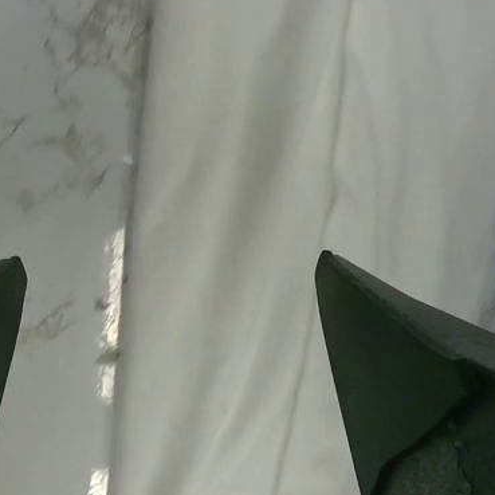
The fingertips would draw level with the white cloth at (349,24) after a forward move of 13.7 cm.
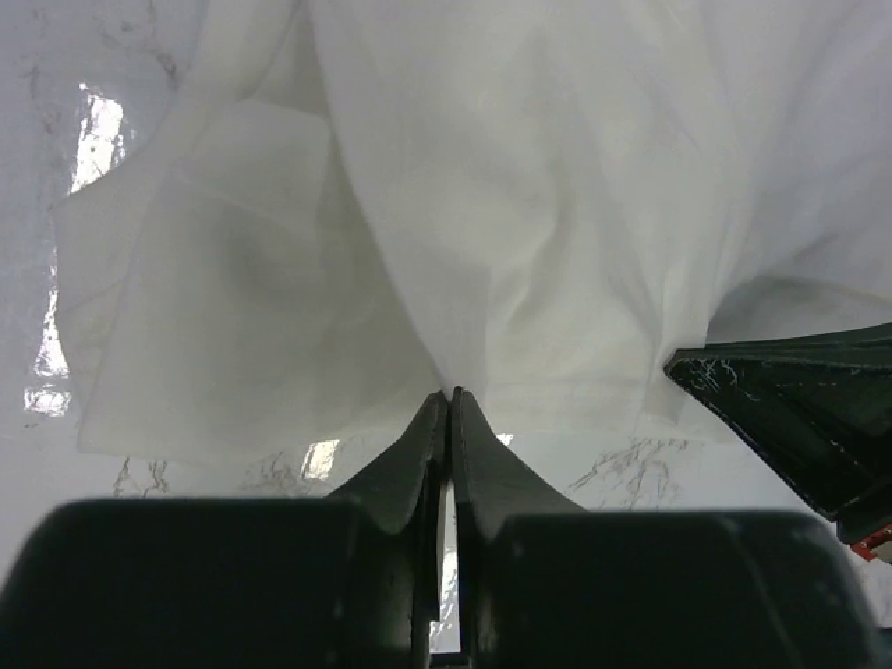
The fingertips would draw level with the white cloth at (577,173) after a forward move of 8.0 cm.
